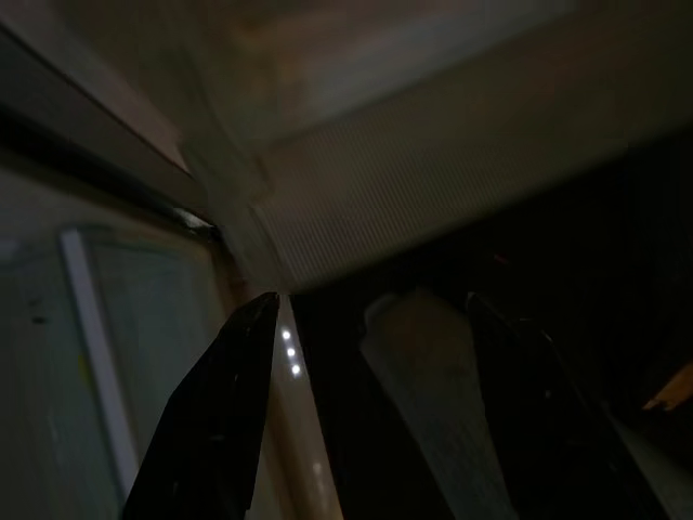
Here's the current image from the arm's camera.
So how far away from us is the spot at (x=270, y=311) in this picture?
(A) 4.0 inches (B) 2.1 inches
(A)
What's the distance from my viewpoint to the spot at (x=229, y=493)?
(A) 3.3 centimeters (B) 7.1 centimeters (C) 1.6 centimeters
(B)
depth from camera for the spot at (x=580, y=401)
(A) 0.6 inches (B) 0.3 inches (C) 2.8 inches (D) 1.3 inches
(C)
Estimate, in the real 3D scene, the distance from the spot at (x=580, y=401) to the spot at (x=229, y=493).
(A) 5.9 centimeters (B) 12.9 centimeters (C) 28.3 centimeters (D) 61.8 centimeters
(A)
